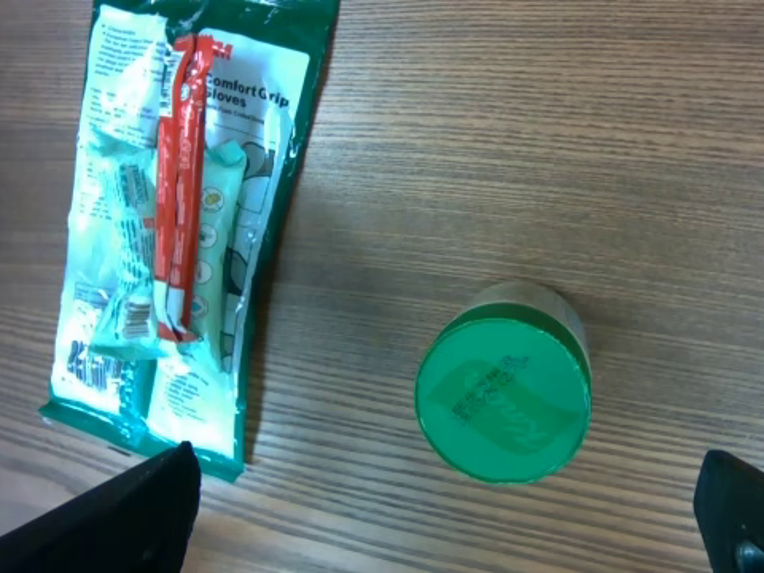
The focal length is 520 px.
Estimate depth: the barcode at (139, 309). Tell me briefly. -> Estimated at 0.277 m.
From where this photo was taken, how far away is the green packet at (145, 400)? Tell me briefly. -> It's roughly 0.319 m from the lens.
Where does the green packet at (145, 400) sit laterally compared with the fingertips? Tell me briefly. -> 0.189 m to the left, approximately.
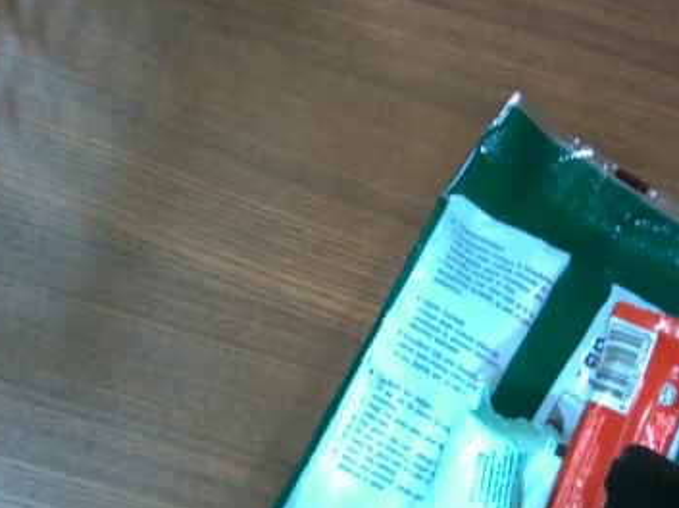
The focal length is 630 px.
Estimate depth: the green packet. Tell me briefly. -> Estimated at 0.245 m.
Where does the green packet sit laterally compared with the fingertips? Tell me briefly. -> 0.105 m to the right, approximately.
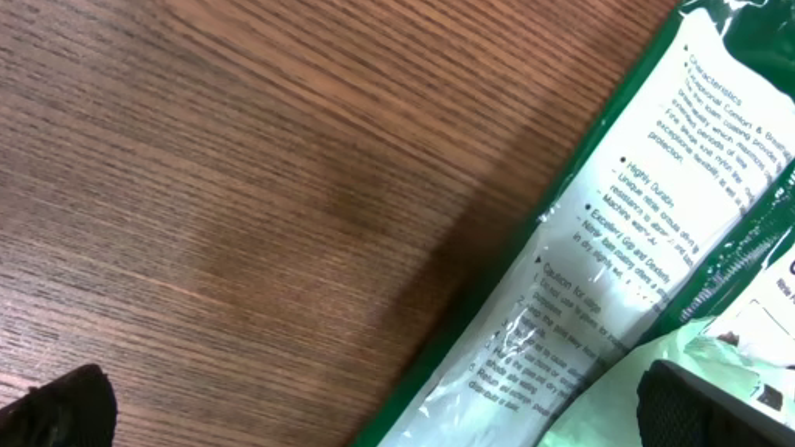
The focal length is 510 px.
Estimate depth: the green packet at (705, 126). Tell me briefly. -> Estimated at 0.142 m.
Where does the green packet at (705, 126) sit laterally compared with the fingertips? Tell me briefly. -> 0.093 m to the right, approximately.
